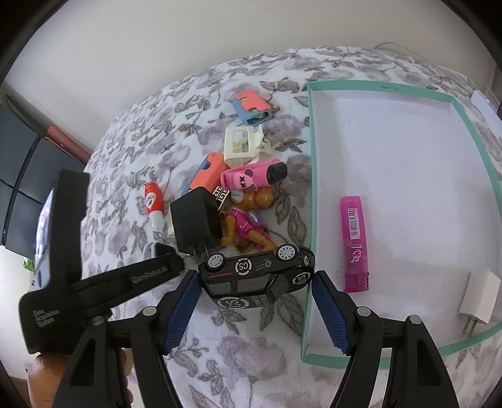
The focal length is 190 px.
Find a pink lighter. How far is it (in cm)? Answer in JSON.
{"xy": [355, 243], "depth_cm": 13.6}
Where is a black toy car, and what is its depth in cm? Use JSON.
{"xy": [257, 273], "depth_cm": 10.2}
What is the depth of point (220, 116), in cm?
26.6
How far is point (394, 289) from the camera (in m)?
0.120
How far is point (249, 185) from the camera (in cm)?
15.2
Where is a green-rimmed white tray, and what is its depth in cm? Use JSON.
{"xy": [403, 204], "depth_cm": 13.8}
